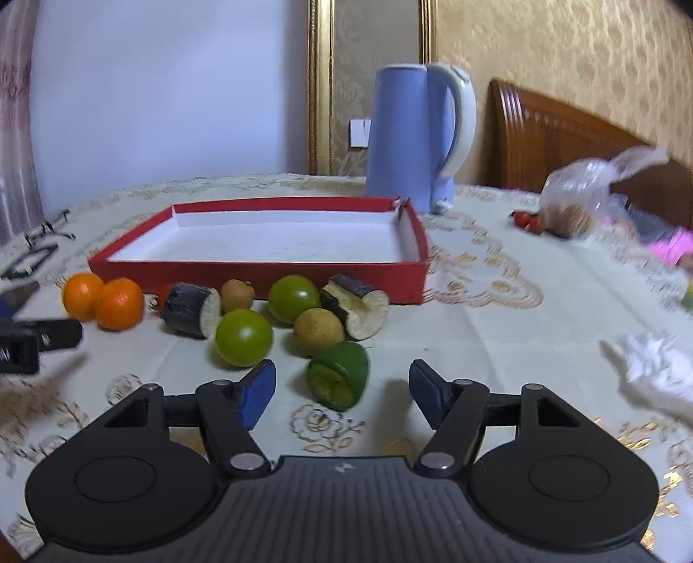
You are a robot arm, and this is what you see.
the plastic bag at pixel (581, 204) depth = 14.2 inches.
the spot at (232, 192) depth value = 23.6 inches.
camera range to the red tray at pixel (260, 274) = 9.2 inches.
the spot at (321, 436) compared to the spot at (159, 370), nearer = The spot at (321, 436).
